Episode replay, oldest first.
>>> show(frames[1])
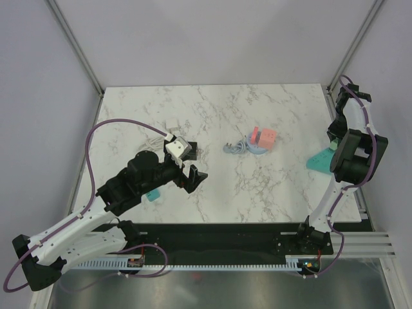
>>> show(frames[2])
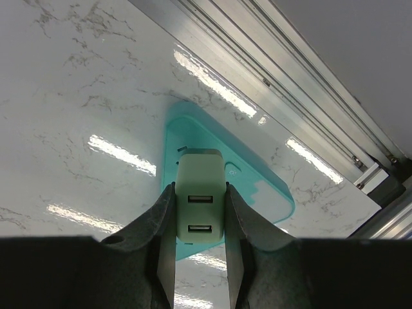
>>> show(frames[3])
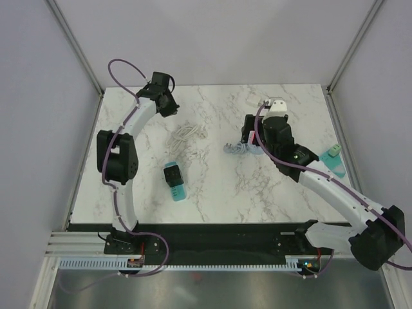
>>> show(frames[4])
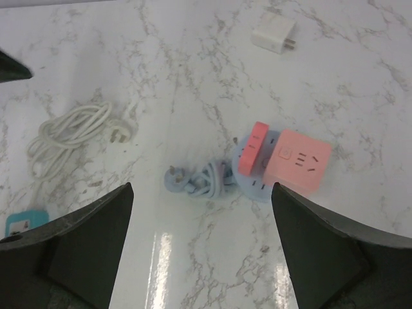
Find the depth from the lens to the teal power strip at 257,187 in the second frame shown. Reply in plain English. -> The depth of the teal power strip at 257,187 in the second frame shown is 223 mm.
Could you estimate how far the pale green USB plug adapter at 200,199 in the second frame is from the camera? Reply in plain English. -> The pale green USB plug adapter at 200,199 in the second frame lies at roughly 127 mm from the camera.
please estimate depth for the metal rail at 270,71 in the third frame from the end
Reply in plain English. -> Along the camera's viewing axis, the metal rail at 270,71 in the third frame from the end is 226 mm out.
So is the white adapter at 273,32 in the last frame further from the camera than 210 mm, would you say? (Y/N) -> Y
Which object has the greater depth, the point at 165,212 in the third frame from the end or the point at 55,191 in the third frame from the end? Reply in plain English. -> When the point at 165,212 in the third frame from the end and the point at 55,191 in the third frame from the end are compared by camera distance, the farther is the point at 55,191 in the third frame from the end.
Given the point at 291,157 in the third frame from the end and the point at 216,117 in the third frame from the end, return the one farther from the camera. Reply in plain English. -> Comparing how far the point at 291,157 in the third frame from the end and the point at 216,117 in the third frame from the end are from the camera, the farther is the point at 291,157 in the third frame from the end.
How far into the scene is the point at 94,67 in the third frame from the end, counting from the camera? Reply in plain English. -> The camera's distance to the point at 94,67 in the third frame from the end comes out to 175 mm.
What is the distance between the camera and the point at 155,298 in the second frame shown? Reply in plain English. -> In camera coordinates, the point at 155,298 in the second frame shown has a depth of 72 mm.
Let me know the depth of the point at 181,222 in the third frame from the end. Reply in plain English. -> From the lens, the point at 181,222 in the third frame from the end is about 128 mm away.
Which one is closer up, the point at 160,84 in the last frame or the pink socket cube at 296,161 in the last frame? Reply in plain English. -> Of the pink socket cube at 296,161 in the last frame and the point at 160,84 in the last frame, the one nearer the lens is the pink socket cube at 296,161 in the last frame.
